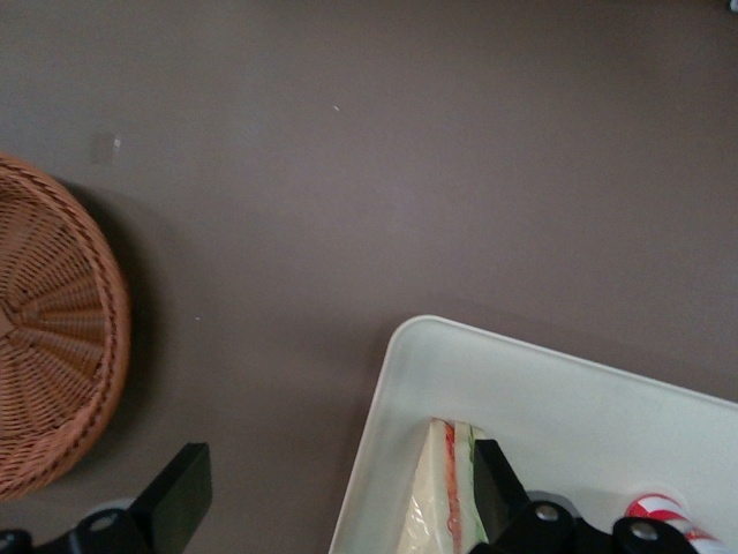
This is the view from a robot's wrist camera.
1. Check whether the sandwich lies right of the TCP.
Yes.
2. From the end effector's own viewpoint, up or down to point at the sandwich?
Down.
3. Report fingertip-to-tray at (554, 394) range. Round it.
27 centimetres.
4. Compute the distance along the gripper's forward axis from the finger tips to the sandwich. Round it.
18 centimetres.
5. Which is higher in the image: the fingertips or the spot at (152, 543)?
The fingertips.
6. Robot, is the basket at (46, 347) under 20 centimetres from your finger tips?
No.
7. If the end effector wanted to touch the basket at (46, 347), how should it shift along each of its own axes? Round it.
Left: 28 centimetres, then down: 4 centimetres, then forward: 23 centimetres.
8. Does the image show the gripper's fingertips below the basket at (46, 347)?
Yes.
